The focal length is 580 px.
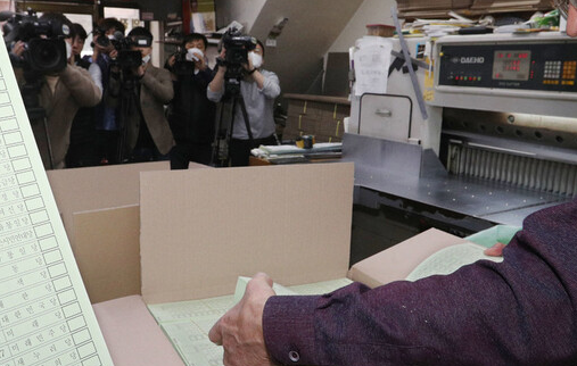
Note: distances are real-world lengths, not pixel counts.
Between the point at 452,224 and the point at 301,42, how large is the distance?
151 inches

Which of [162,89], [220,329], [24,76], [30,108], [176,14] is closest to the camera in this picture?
[220,329]

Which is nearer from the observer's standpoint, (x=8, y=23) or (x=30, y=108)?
(x=30, y=108)

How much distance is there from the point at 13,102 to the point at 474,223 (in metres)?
1.52

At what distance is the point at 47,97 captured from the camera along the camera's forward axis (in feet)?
9.52

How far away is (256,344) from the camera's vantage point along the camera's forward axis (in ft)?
2.30

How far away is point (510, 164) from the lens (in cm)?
235

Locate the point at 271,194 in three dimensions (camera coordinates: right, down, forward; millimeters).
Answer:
(-36, 27, 1187)

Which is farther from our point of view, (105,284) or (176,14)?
(176,14)

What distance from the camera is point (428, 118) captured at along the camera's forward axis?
8.07ft

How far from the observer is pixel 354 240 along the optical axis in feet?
8.10

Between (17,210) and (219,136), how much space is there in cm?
337

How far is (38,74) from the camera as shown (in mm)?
2601

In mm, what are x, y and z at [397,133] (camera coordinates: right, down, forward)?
(473, -209, 2570)

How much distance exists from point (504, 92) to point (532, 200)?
0.39 m

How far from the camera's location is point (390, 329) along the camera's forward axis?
24.7 inches

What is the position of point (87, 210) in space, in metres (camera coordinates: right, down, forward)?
(-0.45, 0.06, 1.25)

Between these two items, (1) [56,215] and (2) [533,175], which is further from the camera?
(2) [533,175]

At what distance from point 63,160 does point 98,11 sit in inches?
171

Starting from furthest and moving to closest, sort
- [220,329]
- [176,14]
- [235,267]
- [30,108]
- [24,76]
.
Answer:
[176,14]
[24,76]
[30,108]
[235,267]
[220,329]

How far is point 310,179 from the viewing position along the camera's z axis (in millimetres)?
1238

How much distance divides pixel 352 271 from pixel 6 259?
840 millimetres

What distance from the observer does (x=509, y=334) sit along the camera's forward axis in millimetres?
598
